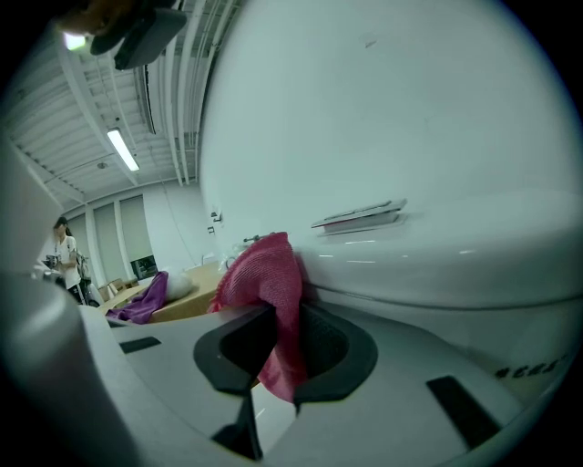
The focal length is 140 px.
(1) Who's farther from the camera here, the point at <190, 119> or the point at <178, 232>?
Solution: the point at <178, 232>
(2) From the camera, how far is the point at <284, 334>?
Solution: 9 cm
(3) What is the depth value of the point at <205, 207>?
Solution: 284 cm
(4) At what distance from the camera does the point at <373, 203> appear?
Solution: 24 cm
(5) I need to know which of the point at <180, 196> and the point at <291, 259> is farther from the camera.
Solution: the point at <180, 196>
